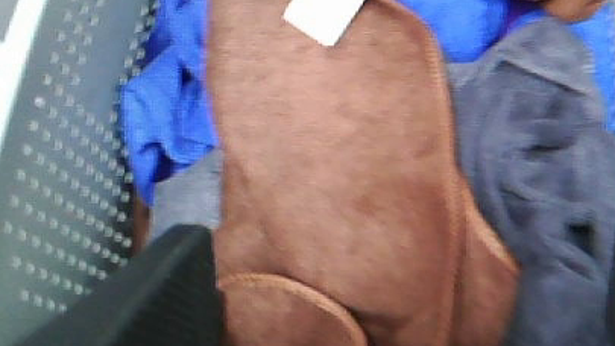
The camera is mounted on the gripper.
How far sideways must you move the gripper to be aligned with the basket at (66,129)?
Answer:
Probably 14.5 cm left.
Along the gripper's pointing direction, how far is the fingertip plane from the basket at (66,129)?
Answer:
Estimated 19.6 cm.
